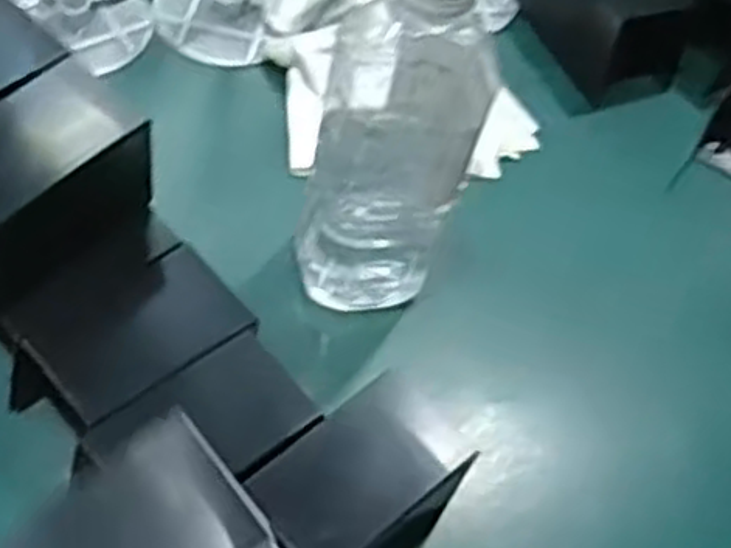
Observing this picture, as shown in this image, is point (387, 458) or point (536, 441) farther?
point (536, 441)

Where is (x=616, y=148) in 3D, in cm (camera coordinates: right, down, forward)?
(14.7, -7.3, 65.4)

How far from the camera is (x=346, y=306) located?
0.548m

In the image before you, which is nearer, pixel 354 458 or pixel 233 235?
pixel 354 458

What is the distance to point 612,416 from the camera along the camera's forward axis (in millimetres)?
536

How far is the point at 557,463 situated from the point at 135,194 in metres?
0.242

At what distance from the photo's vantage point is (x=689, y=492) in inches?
19.92

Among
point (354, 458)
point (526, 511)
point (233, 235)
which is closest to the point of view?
point (354, 458)

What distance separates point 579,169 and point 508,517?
0.235 metres

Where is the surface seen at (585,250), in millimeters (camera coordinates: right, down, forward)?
(121, -11, 606)

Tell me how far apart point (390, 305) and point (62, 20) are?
274 millimetres

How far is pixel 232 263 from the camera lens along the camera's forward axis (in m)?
0.543

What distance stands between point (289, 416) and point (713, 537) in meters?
0.206

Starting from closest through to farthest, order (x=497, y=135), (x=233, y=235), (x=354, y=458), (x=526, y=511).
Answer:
(x=354, y=458)
(x=526, y=511)
(x=233, y=235)
(x=497, y=135)

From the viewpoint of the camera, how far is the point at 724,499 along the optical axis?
1.652ft

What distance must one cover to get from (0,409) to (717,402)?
0.357 metres

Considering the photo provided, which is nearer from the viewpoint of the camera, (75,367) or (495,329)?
(75,367)

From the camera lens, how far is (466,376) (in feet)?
1.771

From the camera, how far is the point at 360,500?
1.402 ft

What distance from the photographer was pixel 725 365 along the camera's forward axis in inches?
21.96

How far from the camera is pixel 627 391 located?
54.6 centimetres

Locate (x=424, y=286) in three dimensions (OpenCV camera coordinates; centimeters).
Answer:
(3.1, 0.8, 56.9)

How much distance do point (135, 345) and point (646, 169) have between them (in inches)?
13.47
